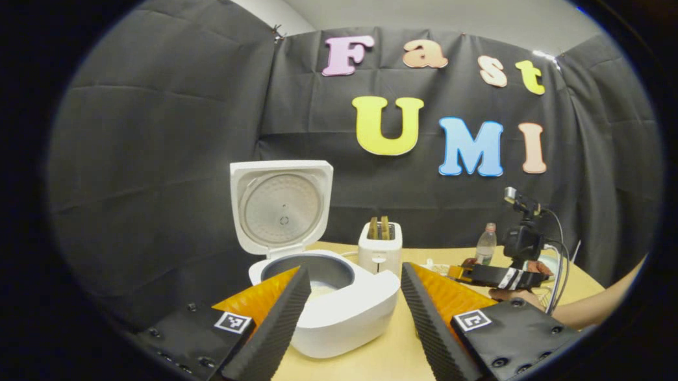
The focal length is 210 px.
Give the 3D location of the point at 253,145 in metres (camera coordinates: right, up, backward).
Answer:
(-0.456, 0.266, -1.006)

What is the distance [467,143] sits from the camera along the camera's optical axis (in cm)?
81.0

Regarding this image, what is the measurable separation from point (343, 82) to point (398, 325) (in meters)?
1.156

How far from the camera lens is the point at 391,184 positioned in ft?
3.089

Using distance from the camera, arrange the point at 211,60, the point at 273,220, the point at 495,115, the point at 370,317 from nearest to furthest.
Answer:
the point at 370,317, the point at 273,220, the point at 211,60, the point at 495,115

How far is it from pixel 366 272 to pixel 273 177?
1.075ft

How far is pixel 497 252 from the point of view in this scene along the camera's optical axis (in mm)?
697

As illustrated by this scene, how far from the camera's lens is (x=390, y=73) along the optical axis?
2.826 ft

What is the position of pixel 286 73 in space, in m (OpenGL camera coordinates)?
(-0.311, 0.748, -0.973)

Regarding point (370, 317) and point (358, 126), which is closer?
point (370, 317)

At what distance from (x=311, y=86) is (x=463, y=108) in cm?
78.6

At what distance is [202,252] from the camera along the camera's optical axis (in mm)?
764

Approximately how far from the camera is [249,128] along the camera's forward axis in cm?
96.1

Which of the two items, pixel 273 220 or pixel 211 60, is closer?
pixel 273 220

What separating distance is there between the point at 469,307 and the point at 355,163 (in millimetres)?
916

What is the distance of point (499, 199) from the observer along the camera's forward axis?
0.795 m

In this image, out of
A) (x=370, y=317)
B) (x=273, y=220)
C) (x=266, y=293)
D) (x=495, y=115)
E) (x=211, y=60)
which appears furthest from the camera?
(x=495, y=115)

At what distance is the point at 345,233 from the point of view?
1.024m

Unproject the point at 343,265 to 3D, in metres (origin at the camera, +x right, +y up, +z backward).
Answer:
(0.008, -0.219, -0.498)

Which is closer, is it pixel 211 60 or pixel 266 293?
pixel 266 293

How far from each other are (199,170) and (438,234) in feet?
3.787

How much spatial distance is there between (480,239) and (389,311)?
427mm

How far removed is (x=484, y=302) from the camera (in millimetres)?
73
